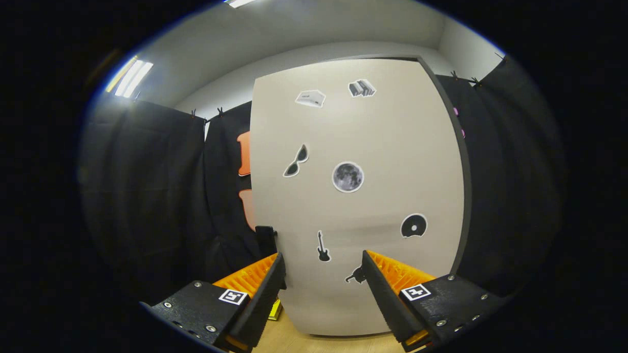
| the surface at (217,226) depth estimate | 79.7 centimeters |
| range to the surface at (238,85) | 110.9 centimeters |
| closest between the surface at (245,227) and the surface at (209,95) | The surface at (245,227) |
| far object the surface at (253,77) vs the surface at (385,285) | The surface at (253,77) |
